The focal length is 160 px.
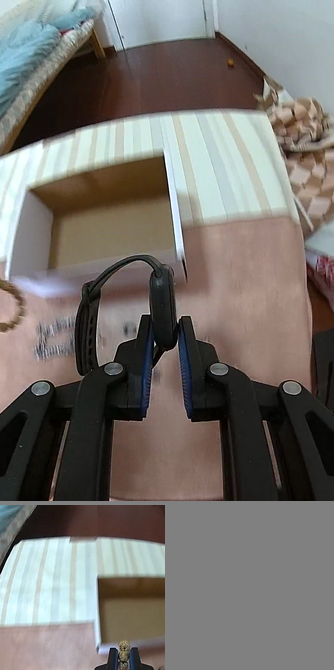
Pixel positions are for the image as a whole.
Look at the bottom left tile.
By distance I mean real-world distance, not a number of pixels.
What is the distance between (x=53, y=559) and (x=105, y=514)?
1103mm

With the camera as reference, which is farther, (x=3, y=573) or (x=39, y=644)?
(x=3, y=573)

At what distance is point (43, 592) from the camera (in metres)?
0.35

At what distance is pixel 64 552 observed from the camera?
0.41 m

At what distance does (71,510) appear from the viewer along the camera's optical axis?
4.462ft

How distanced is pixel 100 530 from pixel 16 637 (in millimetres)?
1069

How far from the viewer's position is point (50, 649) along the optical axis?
28.0 centimetres

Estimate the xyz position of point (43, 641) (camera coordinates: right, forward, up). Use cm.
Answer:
(-8.1, 28.9, -10.1)

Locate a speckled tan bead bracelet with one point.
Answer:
(123, 654)

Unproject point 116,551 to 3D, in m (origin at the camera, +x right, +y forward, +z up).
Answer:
(0.085, 0.404, 0.095)

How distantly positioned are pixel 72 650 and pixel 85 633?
4.3 centimetres

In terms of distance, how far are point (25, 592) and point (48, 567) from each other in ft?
0.28

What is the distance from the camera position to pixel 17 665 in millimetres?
266

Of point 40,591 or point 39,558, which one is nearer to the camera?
point 40,591

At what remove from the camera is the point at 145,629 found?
0.927 feet

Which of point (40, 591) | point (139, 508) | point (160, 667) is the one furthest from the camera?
point (139, 508)

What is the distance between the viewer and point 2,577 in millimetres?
386

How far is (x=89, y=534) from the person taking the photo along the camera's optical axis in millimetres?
1150

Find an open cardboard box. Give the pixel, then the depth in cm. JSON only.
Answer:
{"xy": [139, 613], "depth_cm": 30.2}

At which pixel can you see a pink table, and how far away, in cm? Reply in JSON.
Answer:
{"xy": [31, 662], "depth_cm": 26.7}
